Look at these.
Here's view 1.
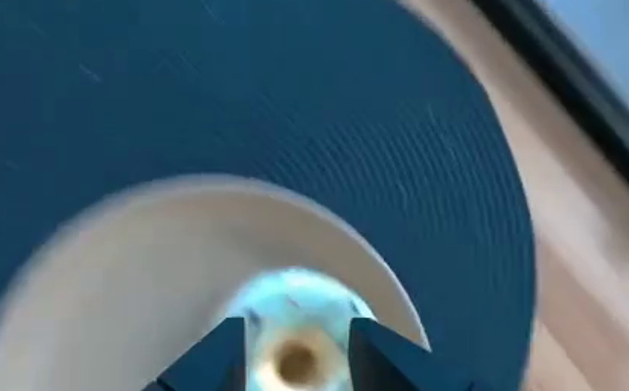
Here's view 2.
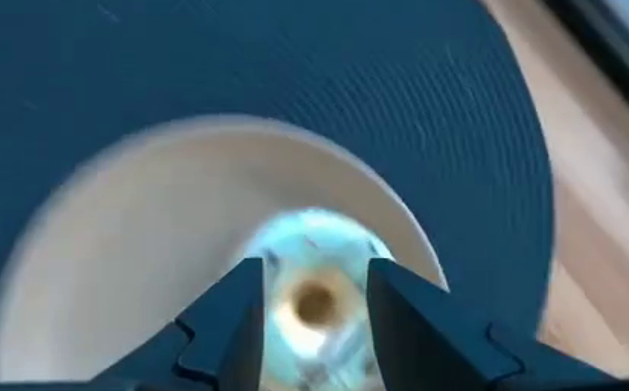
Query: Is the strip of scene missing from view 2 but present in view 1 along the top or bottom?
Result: top
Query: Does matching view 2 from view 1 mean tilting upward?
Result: no
